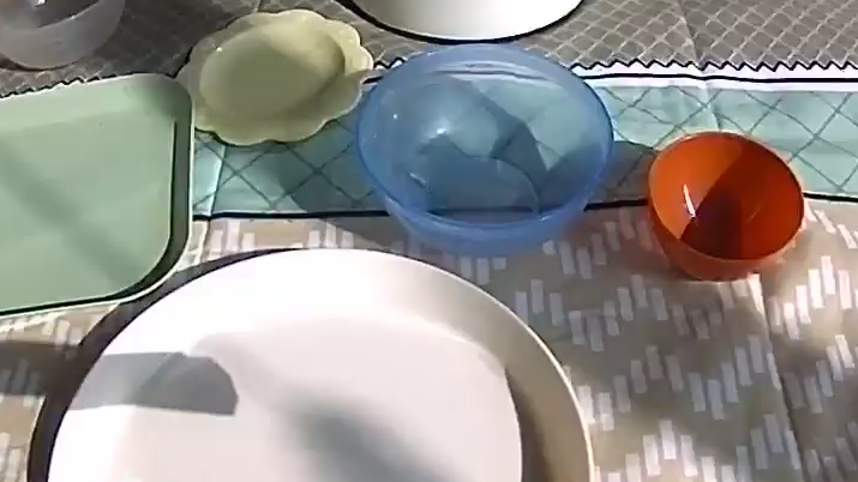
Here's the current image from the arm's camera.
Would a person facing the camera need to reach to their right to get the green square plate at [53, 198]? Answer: yes
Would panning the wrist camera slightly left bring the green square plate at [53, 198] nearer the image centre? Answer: yes
